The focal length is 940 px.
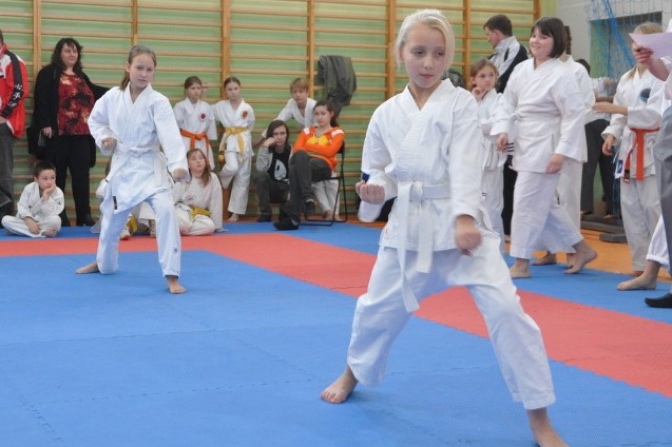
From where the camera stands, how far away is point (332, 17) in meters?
10.4

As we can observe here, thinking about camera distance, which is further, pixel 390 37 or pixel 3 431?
pixel 390 37

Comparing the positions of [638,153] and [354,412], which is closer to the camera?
[354,412]

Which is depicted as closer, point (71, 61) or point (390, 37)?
point (71, 61)

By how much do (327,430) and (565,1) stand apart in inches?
354

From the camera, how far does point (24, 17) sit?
9.09 meters

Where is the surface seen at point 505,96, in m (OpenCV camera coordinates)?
(1.06, -0.79, 5.85)

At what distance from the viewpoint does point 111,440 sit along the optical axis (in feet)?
8.45

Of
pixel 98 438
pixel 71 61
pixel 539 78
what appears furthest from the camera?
pixel 71 61

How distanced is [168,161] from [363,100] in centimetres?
566

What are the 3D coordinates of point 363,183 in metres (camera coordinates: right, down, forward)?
(0.08, -0.12, 2.76)

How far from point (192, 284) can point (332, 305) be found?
1.10m

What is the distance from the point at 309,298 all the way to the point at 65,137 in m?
4.68

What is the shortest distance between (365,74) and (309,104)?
1.06 meters

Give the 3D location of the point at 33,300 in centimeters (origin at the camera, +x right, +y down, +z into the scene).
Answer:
(-158, 41, 490)

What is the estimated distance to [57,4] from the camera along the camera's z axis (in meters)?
9.20

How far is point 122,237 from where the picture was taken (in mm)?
8032

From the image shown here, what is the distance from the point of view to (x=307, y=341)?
155 inches

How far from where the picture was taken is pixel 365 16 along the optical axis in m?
10.5

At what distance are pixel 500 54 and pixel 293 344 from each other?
5004mm

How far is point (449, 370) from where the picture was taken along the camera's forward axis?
3.43 meters

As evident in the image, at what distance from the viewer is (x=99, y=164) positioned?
964 cm

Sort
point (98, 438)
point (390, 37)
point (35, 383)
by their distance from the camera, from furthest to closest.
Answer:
point (390, 37)
point (35, 383)
point (98, 438)
